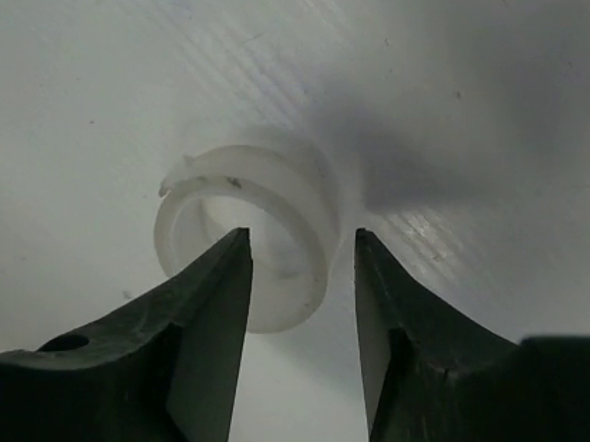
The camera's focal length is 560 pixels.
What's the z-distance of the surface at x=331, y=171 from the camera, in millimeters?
155
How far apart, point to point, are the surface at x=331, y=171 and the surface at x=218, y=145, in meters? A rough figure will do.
0.03
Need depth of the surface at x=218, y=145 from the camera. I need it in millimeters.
160
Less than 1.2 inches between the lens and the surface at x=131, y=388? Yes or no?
no
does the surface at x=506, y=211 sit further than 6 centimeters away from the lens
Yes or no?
yes
